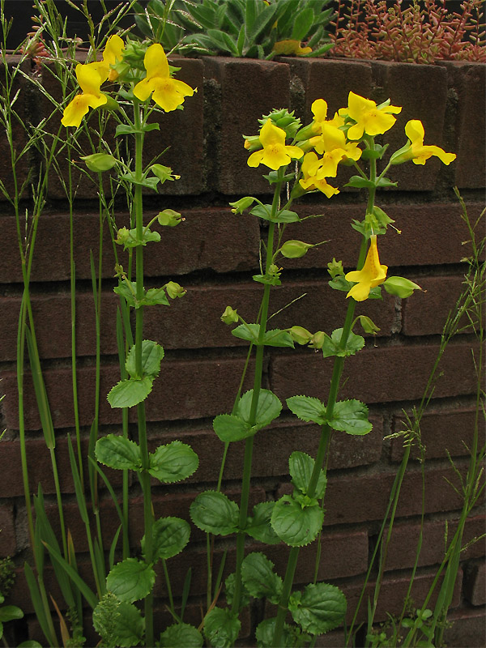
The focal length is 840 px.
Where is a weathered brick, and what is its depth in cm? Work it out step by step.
Location: (383, 372)
Edges: (271, 377), (474, 370)
Apparent size = sqrt((474 - 271)^2 + (377 - 370)^2) = 203 px
Actual size ≈ 21.7 cm
Depth = focal length * actual size / apparent size = 840 * 21.7 / 203 = 89.8 cm
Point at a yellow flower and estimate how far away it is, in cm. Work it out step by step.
Location: (160, 82)
Edges: (147, 50), (174, 109)
Apparent size = sqrt((174 - 147)^2 + (109 - 50)^2) = 65 px
Actual size ≈ 5.1 cm
Depth = focal length * actual size / apparent size = 840 * 5.1 / 65 = 65.9 cm
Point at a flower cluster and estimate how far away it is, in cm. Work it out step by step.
Location: (121, 74)
Edges: (64, 109), (172, 70)
Apparent size = sqrt((172 - 64)^2 + (109 - 70)^2) = 115 px
Actual size ≈ 9.1 cm
Depth = focal length * actual size / apparent size = 840 * 9.1 / 115 = 66.5 cm
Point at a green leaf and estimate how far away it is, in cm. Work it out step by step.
Location: (318, 607)
Edges: (290, 611), (346, 604)
Apparent size = sqrt((346 - 290)^2 + (611 - 604)^2) = 56 px
Actual size ≈ 5.5 cm
Depth = focal length * actual size / apparent size = 840 * 5.5 / 56 = 82.5 cm
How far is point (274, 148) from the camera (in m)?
0.669
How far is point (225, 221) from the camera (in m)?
0.827
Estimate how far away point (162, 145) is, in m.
0.804
